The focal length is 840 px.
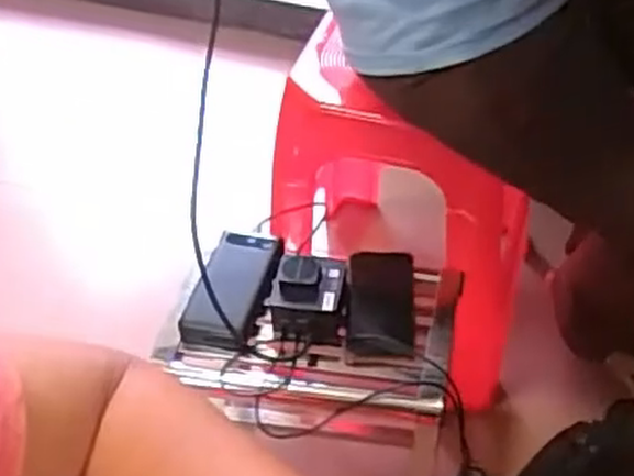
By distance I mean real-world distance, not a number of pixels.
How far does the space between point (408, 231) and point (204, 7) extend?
27.56 inches

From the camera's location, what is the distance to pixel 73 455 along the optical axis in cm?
30.1

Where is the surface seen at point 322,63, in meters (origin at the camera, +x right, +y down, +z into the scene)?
(0.010, -0.204, 1.018)

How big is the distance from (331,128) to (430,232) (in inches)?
26.44

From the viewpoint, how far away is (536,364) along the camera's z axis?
1244mm

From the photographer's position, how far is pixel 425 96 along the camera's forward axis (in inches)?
34.96

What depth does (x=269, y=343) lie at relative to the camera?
2.981 ft

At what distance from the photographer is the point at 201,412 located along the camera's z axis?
0.330m

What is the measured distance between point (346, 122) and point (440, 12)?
184mm

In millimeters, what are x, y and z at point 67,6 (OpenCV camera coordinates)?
(-545, -516, 2060)

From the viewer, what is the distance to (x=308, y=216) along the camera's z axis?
3.457ft

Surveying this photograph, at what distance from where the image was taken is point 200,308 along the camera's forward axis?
0.899 meters

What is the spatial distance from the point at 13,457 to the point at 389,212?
135.9 cm

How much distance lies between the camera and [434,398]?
0.856m

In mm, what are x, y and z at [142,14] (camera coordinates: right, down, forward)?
(-374, -491, 2002)

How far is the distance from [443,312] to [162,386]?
0.695 meters

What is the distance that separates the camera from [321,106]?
98.0cm

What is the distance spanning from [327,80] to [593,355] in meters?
0.555
